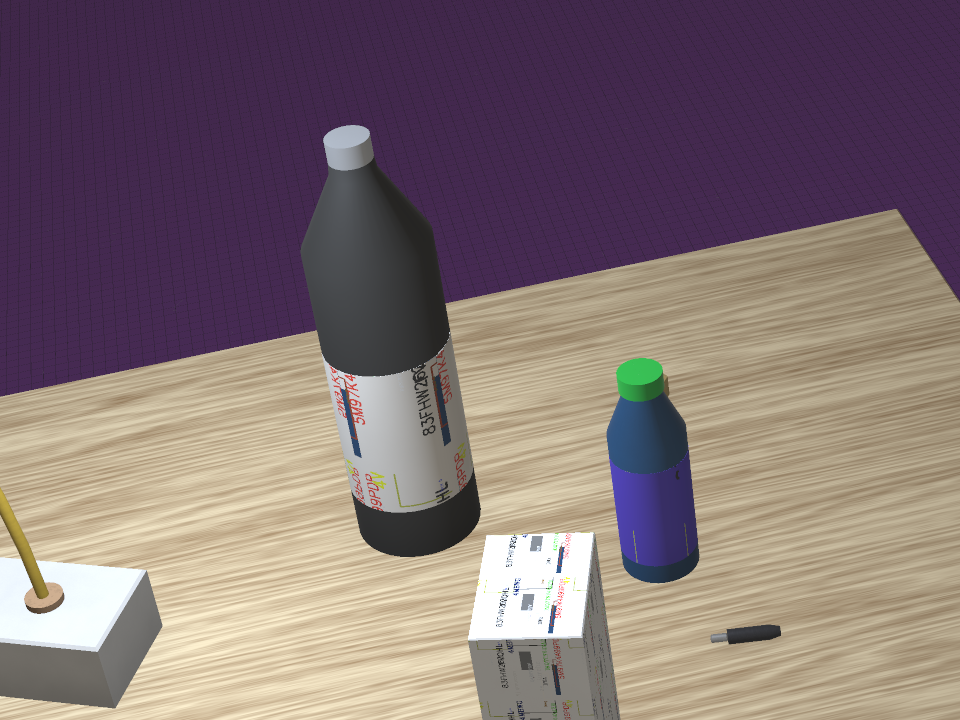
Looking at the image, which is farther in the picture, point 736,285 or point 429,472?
point 736,285

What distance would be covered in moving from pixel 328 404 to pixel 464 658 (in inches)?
12.77

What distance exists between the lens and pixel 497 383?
5.578 feet

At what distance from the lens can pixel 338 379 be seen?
1471mm

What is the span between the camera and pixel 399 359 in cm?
144.8

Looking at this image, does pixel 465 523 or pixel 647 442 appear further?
pixel 465 523

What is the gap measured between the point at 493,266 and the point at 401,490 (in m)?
2.109

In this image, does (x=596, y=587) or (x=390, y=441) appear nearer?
(x=596, y=587)

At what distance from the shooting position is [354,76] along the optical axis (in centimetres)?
423.3

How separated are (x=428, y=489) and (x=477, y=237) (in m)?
2.193

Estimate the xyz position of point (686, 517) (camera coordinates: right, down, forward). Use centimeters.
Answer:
(13.7, 10.4, 146.2)

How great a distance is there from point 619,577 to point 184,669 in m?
0.298

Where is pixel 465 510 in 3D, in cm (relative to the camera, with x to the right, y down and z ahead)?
(-1.0, 10.5, 154.1)

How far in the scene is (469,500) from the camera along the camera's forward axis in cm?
154.3

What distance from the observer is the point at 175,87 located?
4.299m

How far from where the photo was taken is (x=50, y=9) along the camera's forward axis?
15.373 feet

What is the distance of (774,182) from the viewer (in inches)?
145.64

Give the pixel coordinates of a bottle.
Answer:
[651, 477]
